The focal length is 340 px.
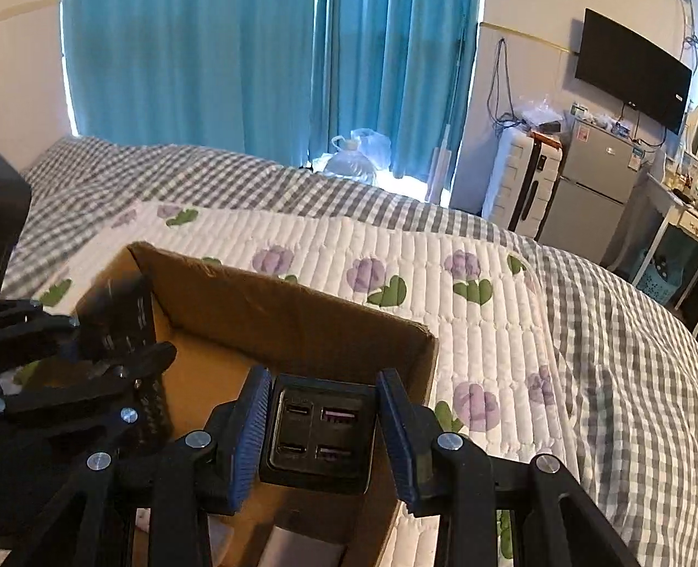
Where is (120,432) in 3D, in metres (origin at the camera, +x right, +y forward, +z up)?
(-0.080, 0.092, -0.053)

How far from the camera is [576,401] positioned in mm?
258

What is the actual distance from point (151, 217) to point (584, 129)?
1.66 metres

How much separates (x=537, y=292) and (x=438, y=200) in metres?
1.86

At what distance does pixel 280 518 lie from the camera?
192 mm

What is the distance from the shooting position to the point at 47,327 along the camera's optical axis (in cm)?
11.8

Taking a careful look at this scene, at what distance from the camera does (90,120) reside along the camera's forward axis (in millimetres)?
731

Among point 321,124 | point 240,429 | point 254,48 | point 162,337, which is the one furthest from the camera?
point 321,124

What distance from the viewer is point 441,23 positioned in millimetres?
1480

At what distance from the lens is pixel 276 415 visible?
106mm

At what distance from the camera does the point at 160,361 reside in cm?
15.5

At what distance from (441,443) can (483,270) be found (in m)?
0.32

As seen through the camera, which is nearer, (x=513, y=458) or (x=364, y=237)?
(x=513, y=458)

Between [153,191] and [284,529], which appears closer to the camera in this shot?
[284,529]

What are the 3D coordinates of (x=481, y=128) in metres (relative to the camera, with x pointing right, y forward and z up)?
(0.779, 1.719, 0.891)

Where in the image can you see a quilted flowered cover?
[489, 304]

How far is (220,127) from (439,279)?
1.32 metres

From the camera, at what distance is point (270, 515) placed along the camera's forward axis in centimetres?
19.4
